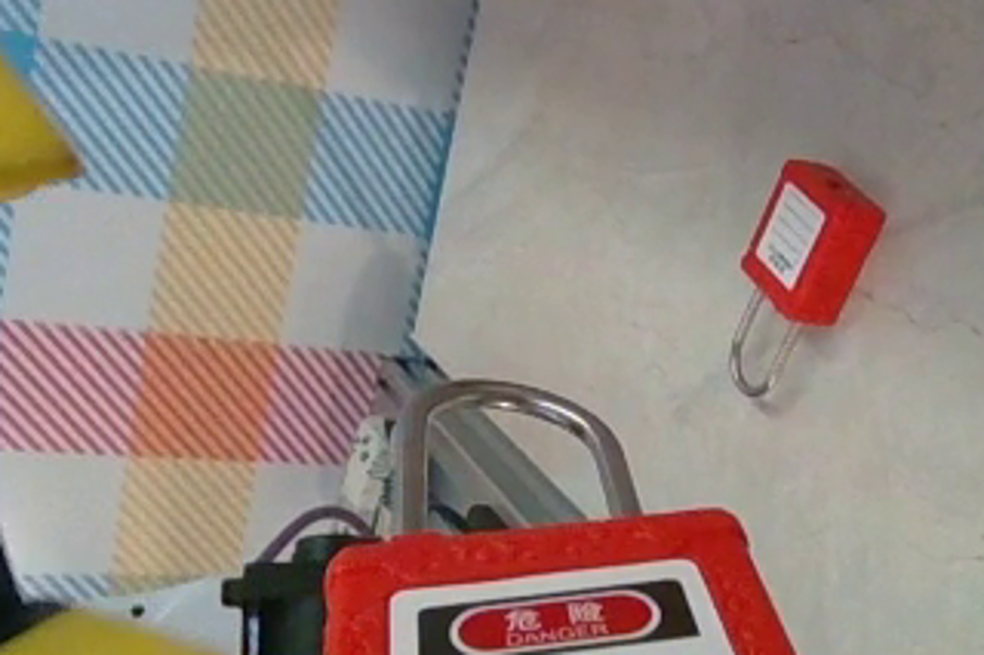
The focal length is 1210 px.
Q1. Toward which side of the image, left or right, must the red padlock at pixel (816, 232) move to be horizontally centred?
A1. left

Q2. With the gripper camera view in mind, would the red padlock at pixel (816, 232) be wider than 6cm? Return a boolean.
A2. false

